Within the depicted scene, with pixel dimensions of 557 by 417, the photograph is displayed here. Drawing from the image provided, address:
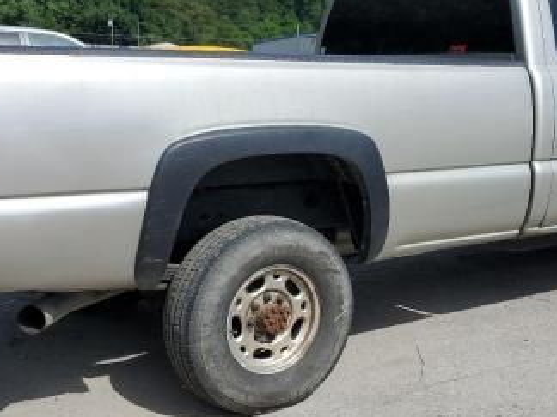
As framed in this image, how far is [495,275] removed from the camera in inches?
230

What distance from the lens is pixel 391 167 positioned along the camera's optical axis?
3.91m

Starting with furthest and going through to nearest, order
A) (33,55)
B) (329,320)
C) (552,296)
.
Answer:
(552,296)
(329,320)
(33,55)

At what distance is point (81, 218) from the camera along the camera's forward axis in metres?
3.22

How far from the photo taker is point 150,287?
3.49 meters

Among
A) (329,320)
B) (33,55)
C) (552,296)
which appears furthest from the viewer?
(552,296)

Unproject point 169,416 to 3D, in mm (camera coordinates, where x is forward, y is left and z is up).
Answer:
(3683, 453, -871)

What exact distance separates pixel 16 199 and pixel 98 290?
21.2 inches

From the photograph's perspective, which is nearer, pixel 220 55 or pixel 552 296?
pixel 220 55

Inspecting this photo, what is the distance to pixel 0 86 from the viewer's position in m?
3.02

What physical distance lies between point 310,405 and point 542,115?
1905 mm

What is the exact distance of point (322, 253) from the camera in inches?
146

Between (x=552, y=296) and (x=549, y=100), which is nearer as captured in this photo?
(x=549, y=100)

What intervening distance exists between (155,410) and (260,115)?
133cm

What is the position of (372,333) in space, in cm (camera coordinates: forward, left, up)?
(468, -51, -68)

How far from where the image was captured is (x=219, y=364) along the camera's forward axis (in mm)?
3484

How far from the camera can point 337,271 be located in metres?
3.76

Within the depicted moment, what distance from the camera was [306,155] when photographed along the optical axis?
12.7 feet

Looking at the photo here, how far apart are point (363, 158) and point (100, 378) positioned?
1.60 m

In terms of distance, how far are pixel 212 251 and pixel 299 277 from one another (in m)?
0.43

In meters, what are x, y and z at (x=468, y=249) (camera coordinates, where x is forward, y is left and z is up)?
(4.81, -1.06, -0.23)

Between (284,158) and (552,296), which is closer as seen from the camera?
(284,158)

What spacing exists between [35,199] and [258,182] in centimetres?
113
